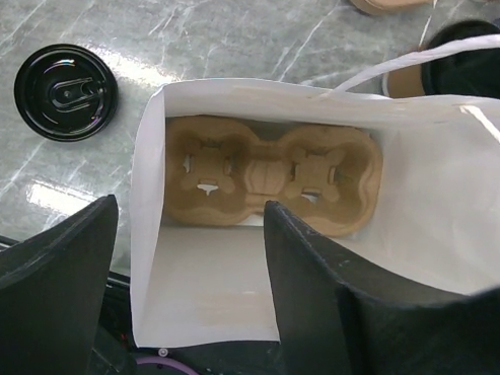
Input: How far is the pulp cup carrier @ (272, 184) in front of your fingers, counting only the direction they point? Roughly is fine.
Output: around 15 cm
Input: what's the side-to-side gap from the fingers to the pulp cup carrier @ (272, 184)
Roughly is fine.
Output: right 7 cm
